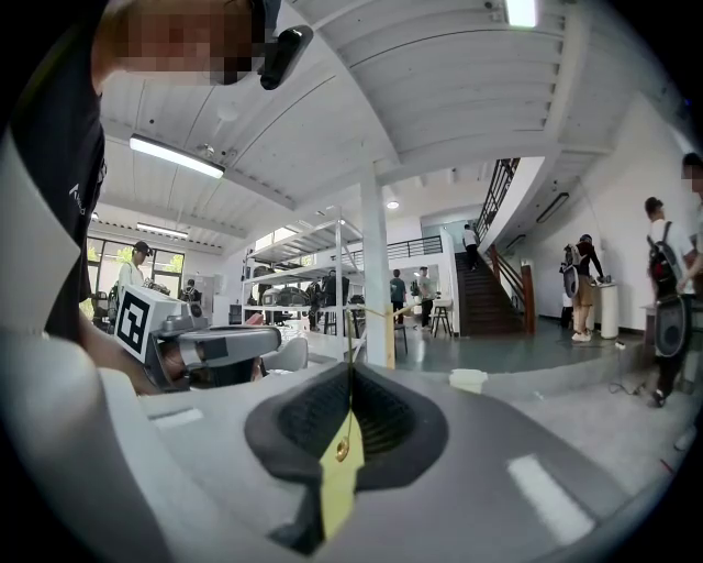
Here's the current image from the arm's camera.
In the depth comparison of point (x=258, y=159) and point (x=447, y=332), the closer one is point (x=258, y=159).
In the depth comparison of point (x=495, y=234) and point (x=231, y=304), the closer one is point (x=495, y=234).
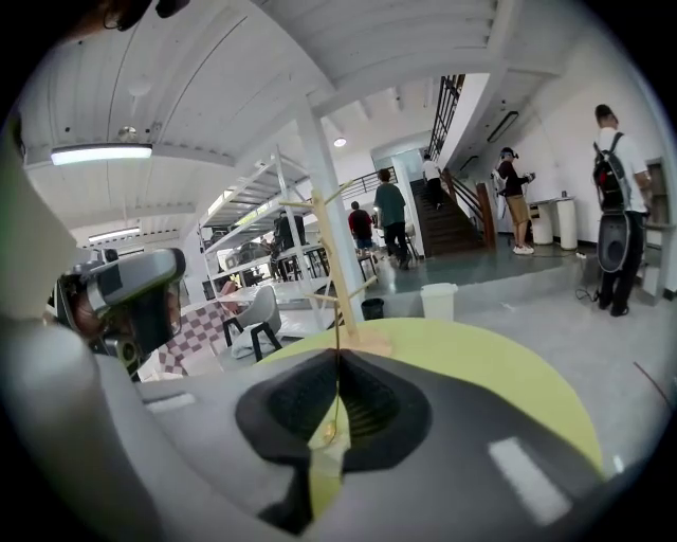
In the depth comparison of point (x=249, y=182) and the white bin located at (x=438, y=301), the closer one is the white bin located at (x=438, y=301).
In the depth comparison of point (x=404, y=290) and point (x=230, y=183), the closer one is point (x=404, y=290).
